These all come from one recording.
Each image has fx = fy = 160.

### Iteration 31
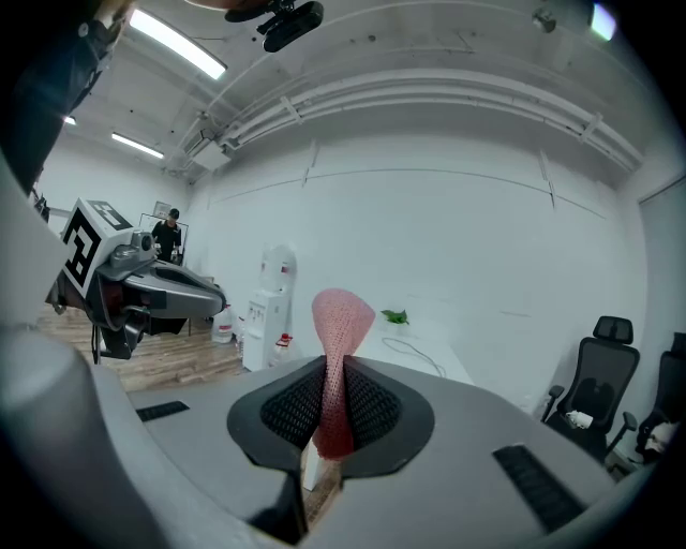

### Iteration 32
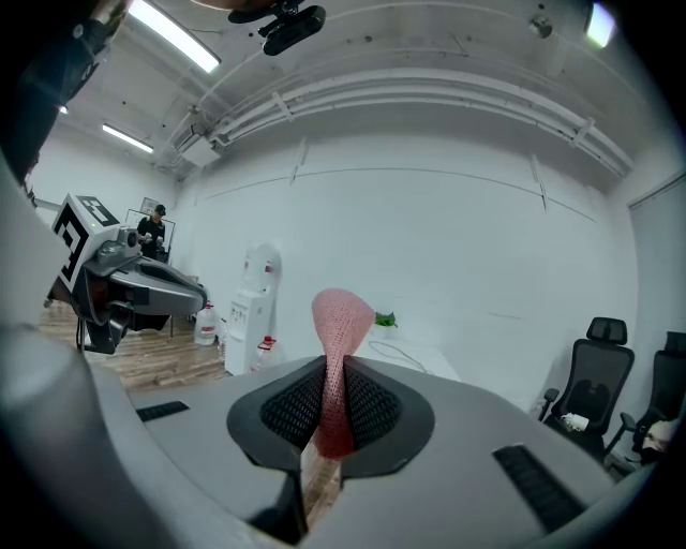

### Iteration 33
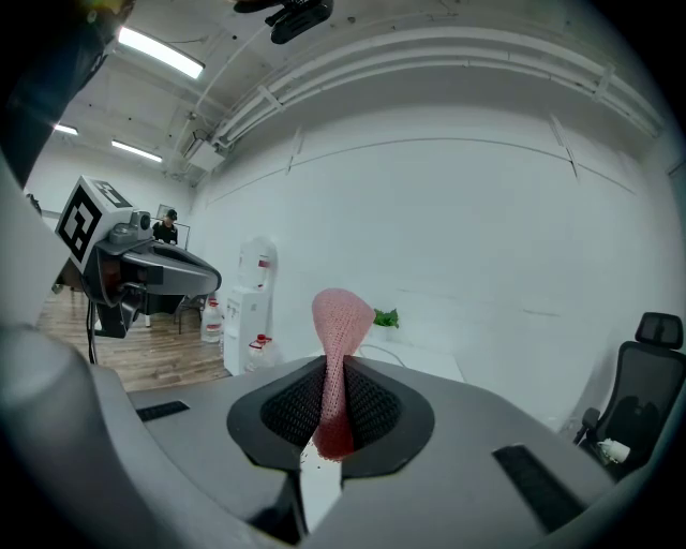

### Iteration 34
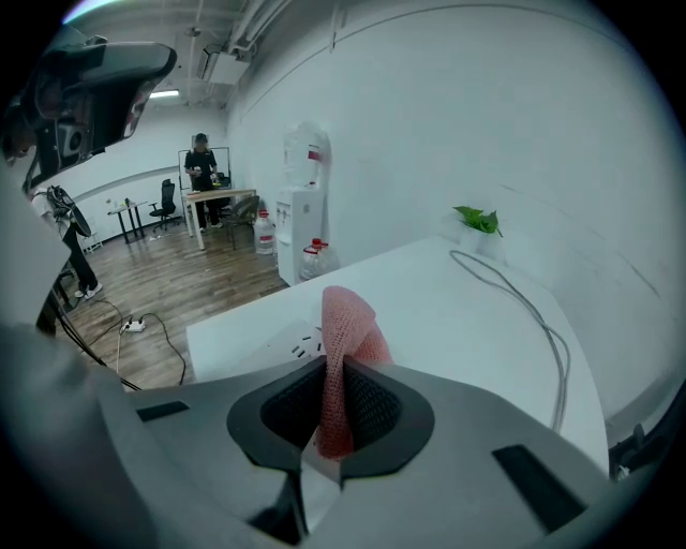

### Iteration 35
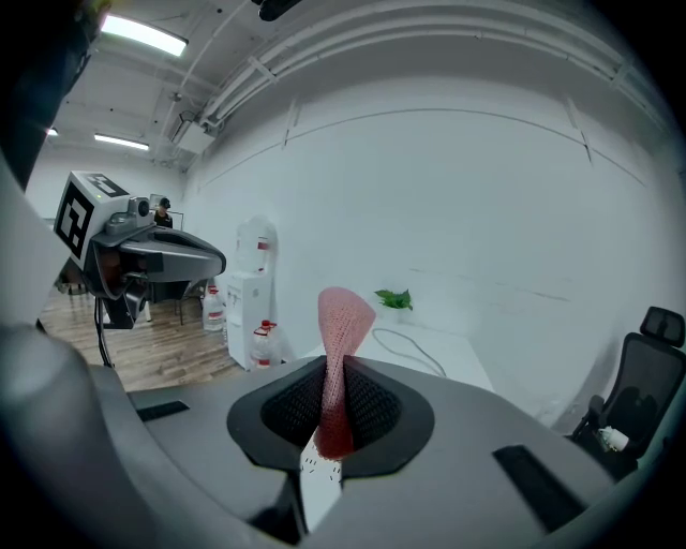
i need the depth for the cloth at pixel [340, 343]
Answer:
It's 0.11 metres away.
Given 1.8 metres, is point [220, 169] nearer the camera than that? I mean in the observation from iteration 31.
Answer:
No.
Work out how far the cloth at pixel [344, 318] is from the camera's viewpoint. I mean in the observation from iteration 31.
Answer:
Looks like 0.12 metres.
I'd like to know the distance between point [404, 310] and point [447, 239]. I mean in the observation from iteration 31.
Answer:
0.65 metres or so.
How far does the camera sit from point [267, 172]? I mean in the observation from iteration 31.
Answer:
Roughly 2.01 metres from the viewpoint.
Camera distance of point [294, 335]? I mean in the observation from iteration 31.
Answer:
1.57 metres.
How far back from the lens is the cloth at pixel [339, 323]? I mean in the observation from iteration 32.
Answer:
Looks like 0.12 metres.
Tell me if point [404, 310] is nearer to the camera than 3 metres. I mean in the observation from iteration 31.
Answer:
Yes.
